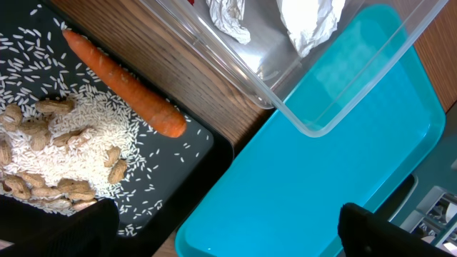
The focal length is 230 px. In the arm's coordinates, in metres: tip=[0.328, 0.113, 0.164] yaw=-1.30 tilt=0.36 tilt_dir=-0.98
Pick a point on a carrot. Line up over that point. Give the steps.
Carrot: pixel (153, 108)
Spot straight below the gripper: (178, 116)
Gap right in the picture ≈ -0.022 m
Gap up in the picture ≈ 0.009 m
Picture right, in the arm's axes = (cos(yaw), sin(yaw)) = (cos(-1.30), sin(-1.30)) = (0.267, -0.964)
Picture up, in the arm's axes = (-sin(yaw), cos(yaw)) = (0.964, 0.267)
Move = gap right · picture right + gap up · picture up = -0.022 · (0.267, -0.964) + 0.009 · (0.964, 0.267) = (0.003, 0.024) m
Target = tip + move = (0.328, 0.113) + (0.003, 0.024) = (0.331, 0.137) m
Length of the move = √(0.003² + 0.024²) = 0.024 m
Lined up before the move (within 0.02 m)? 0.024 ≥ 0.02, so no
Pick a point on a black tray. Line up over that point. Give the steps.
Black tray: pixel (140, 245)
Spot straight below the gripper: (178, 116)
Gap right in the picture ≈ -0.053 m
Gap up in the picture ≈ -0.158 m
Picture right, in the arm's axes = (cos(yaw), sin(yaw)) = (cos(-1.30), sin(-1.30)) = (0.267, -0.964)
Picture up, in the arm's axes = (-sin(yaw), cos(yaw)) = (0.964, 0.267)
Move = gap right · picture right + gap up · picture up = -0.053 · (0.267, -0.964) + (-0.158) · (0.964, 0.267) = (-0.166, 0.009) m
Target = tip + move = (0.328, 0.113) + (-0.166, 0.009) = (0.162, 0.122) m
Length of the move = √((-0.166)² + 0.009²) = 0.166 m
Lined up before the move (within 0.02 m)? 0.166 ≥ 0.02, so no
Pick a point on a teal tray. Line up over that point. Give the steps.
Teal tray: pixel (265, 214)
Spot straight below the gripper: (178, 116)
Gap right in the picture ≈ 0.120 m
Gap up in the picture ≈ -0.169 m
Picture right, in the arm's axes = (cos(yaw), sin(yaw)) = (cos(-1.30), sin(-1.30)) = (0.267, -0.964)
Picture up, in the arm's axes = (-sin(yaw), cos(yaw)) = (0.964, 0.267)
Move = gap right · picture right + gap up · picture up = 0.120 · (0.267, -0.964) + (-0.169) · (0.964, 0.267) = (-0.131, -0.161) m
Target = tip + move = (0.328, 0.113) + (-0.131, -0.161) = (0.197, -0.048) m
Length of the move = √((-0.131)² + (-0.161)²) = 0.208 m
Lined up before the move (within 0.02 m)? 0.208 ≥ 0.02, so no
